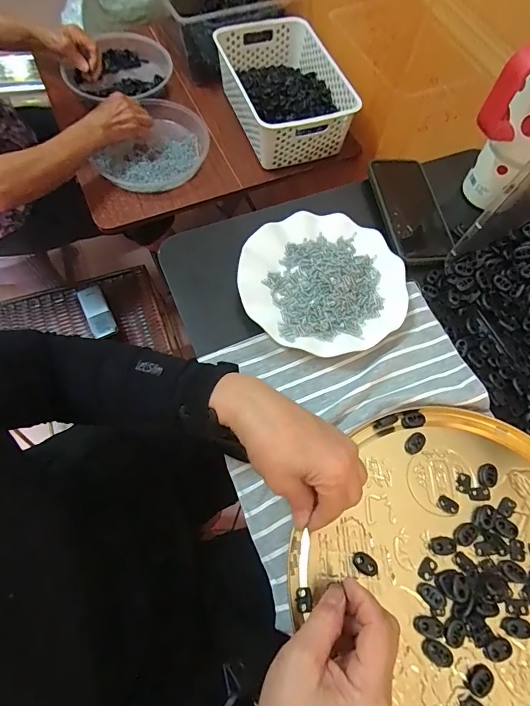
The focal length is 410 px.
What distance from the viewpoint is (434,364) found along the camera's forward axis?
17.35 inches

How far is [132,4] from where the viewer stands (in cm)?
121.5

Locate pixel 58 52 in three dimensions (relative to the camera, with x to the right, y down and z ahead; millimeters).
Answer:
(-436, -637, 866)

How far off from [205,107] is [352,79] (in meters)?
0.367

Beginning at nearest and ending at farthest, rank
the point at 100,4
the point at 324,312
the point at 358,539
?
the point at 358,539
the point at 324,312
the point at 100,4

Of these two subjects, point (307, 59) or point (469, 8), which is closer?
point (469, 8)

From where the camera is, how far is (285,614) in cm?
34.5

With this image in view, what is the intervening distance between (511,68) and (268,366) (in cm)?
36.9

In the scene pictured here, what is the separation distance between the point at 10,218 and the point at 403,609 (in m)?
0.986

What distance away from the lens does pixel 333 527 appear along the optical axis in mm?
370

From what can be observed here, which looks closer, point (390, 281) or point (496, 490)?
point (496, 490)

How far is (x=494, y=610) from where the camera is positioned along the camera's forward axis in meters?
0.341

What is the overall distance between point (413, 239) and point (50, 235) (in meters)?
0.809

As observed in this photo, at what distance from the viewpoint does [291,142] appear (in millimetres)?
783

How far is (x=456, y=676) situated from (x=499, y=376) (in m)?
0.276

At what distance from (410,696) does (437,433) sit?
0.215 meters

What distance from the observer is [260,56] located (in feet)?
2.996

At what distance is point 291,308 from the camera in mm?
449

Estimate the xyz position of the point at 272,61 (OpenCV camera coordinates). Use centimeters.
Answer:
(1.7, -66.9, 93.5)

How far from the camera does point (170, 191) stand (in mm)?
799

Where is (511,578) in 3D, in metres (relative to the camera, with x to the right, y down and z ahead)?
(0.214, 0.196, 0.355)

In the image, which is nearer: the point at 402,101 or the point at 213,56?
the point at 402,101

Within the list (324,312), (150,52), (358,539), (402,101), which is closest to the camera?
(358,539)
